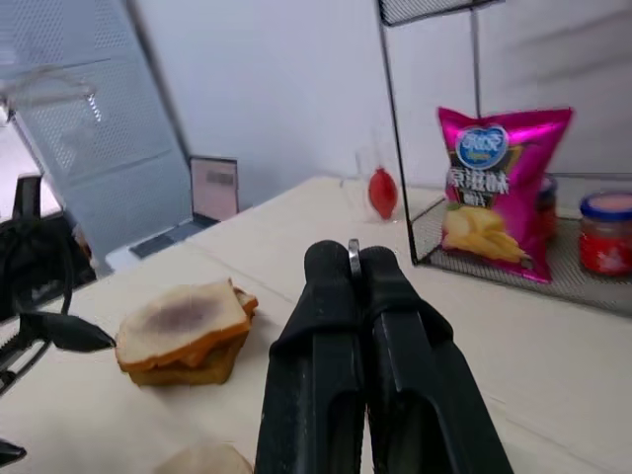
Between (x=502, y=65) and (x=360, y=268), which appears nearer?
(x=360, y=268)

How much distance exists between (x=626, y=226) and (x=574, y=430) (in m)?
0.22

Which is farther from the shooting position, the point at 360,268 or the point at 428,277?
the point at 428,277

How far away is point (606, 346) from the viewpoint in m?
0.34

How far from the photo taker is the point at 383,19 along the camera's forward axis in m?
0.41

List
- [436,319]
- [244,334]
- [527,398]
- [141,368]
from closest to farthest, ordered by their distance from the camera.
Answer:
[436,319]
[527,398]
[141,368]
[244,334]

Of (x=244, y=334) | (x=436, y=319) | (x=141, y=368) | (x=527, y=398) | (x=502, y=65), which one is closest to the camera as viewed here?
(x=436, y=319)

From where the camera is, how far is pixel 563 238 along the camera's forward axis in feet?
1.63

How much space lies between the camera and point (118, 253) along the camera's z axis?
1.30m

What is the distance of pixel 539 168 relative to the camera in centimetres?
39.6

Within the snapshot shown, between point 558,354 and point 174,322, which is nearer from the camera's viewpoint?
point 558,354

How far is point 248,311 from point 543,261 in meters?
0.34

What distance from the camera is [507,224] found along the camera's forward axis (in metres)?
0.42

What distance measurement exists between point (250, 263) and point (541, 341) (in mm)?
438

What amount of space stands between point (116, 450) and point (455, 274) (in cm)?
41.8

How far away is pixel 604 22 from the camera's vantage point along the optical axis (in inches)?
17.79

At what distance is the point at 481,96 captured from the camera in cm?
58.3

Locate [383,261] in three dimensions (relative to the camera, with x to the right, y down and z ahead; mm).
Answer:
(17, 6, 93)

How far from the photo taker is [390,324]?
0.07 m

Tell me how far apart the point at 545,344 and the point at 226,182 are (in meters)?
0.98

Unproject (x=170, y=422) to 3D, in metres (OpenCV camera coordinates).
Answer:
(-0.138, 0.181, 0.374)

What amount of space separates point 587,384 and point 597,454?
0.209ft

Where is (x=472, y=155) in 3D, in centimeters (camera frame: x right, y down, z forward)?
(17.8, -9.0, 42.6)
